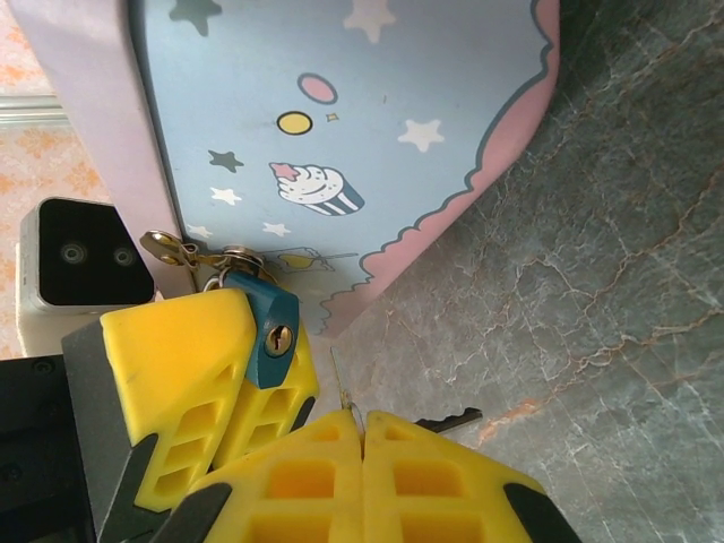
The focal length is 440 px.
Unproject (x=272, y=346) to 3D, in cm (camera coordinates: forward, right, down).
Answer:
(11.0, -2.3, 2.0)

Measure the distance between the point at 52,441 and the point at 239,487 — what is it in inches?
4.09

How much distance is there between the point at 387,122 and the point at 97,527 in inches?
4.78

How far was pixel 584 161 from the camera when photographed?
0.122m

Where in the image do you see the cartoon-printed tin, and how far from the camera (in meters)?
(373, 136), 0.074 meters

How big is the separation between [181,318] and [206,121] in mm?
52

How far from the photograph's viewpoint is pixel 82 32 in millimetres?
61

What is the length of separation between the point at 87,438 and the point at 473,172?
0.121 metres

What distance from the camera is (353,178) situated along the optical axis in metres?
0.084

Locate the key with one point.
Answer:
(342, 386)

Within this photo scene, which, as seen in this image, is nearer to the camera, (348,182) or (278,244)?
(348,182)

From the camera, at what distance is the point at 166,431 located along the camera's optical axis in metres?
0.102

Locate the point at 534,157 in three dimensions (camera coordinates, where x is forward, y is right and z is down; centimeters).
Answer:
(14.0, 5.3, -3.5)

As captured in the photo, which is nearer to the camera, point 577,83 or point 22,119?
point 577,83

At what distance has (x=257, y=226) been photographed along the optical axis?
0.103m

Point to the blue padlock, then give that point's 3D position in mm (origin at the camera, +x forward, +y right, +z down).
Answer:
(273,328), at (108, -23, 15)

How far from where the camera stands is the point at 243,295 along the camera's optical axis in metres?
0.111

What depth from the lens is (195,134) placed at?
78mm

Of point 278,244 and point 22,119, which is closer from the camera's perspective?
point 278,244

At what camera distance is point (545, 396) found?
0.152m
